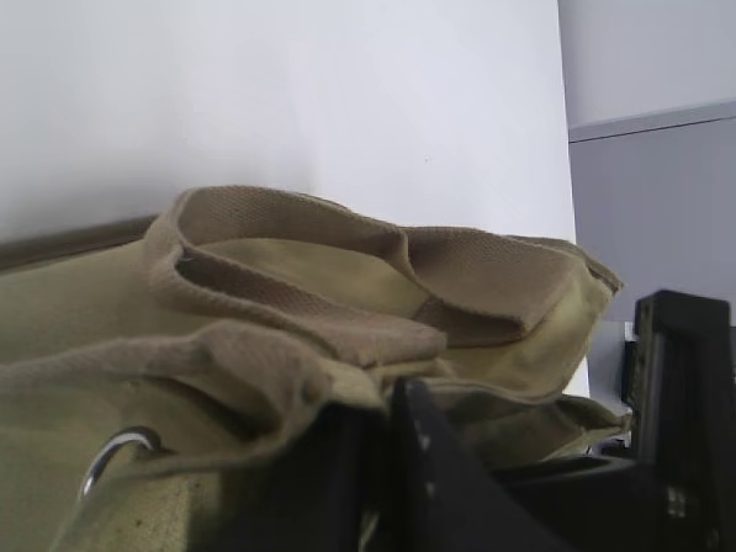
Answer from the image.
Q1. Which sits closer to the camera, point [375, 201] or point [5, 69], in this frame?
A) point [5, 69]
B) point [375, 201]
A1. A

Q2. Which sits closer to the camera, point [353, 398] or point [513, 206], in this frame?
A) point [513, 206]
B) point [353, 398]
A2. B

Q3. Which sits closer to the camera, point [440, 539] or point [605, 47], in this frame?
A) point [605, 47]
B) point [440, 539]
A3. B

